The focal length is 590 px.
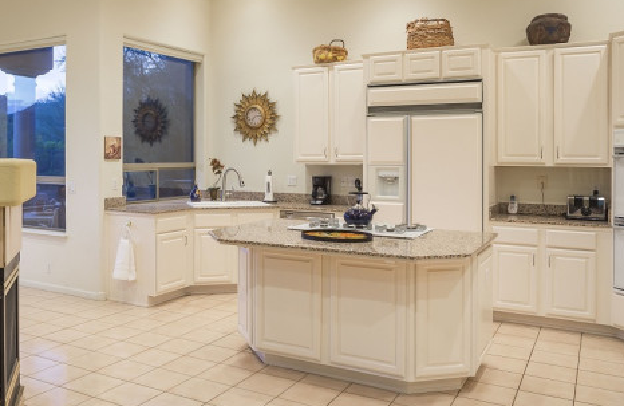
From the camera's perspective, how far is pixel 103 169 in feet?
17.3

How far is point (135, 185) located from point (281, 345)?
295 cm

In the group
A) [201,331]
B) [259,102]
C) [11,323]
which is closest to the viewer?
[11,323]

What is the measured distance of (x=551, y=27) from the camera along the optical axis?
510cm

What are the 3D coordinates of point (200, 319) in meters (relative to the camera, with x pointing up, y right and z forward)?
(-0.97, -0.95, 4.95)

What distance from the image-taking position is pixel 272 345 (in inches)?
149

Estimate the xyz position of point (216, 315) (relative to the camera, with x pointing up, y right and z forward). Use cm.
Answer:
(-96, -83, 509)

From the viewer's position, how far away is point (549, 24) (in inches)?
201

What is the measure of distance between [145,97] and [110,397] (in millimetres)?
3522

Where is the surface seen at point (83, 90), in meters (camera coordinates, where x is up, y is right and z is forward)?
(1.06, -2.16, 5.25)

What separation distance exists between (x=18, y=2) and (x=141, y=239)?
111 inches

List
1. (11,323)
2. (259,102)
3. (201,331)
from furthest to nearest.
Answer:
(259,102) > (201,331) > (11,323)

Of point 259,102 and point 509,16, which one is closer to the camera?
point 509,16

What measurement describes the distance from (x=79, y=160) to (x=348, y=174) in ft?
8.88

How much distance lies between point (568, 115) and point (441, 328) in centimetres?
249

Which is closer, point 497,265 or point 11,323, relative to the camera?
point 11,323

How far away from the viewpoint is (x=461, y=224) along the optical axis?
516cm

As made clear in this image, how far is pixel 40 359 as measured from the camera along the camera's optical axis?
383 centimetres

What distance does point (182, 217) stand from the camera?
18.1ft

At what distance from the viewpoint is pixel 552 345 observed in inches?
187

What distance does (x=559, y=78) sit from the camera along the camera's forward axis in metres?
5.05

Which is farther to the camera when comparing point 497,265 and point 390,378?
point 497,265

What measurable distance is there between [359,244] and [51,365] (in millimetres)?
2144
